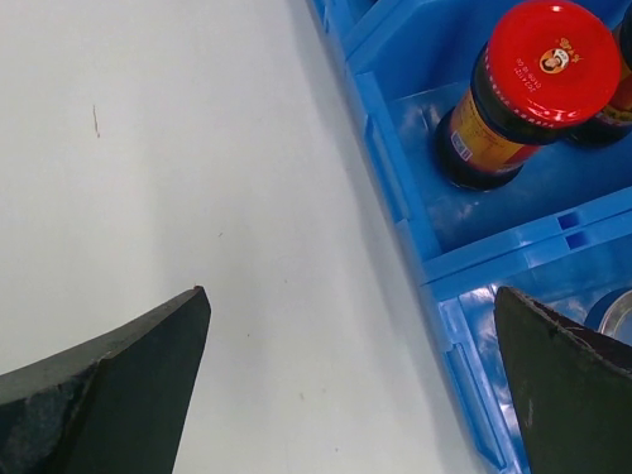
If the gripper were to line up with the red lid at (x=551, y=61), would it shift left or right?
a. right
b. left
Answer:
a. right
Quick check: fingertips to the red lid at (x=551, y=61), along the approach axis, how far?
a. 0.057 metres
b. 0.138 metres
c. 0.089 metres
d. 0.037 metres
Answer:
b. 0.138 metres
